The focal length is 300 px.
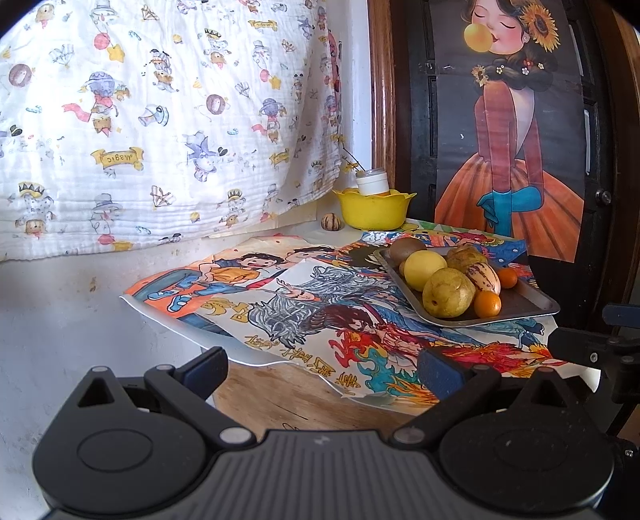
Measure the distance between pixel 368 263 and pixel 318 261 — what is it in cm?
9.5

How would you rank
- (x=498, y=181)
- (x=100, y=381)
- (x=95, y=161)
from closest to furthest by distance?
(x=100, y=381) → (x=95, y=161) → (x=498, y=181)

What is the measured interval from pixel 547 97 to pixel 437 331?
1.052m

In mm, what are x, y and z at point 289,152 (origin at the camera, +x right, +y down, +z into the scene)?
(-64, -245, 545)

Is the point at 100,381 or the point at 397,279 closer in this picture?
the point at 100,381

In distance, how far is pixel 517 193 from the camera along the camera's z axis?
0.859 meters

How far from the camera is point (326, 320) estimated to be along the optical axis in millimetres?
279

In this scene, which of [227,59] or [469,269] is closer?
[469,269]

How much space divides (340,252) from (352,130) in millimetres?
516

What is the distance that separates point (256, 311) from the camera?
0.955 ft

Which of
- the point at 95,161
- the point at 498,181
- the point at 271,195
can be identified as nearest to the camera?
the point at 95,161

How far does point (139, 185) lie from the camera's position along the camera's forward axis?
308mm

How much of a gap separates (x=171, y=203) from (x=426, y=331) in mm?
348

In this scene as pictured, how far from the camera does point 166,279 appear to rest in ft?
1.239

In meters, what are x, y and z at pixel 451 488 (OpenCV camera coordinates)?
(0.024, 0.039, 0.040)

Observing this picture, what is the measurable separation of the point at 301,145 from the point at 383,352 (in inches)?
21.28

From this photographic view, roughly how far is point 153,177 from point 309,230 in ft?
1.481

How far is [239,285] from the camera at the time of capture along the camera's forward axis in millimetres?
397

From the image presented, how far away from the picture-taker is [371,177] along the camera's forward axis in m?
0.702

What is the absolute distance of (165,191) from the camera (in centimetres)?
33.9

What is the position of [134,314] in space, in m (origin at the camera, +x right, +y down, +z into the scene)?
(-0.270, 0.053, 0.362)

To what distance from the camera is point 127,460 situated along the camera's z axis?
43 mm

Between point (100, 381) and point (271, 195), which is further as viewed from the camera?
point (271, 195)
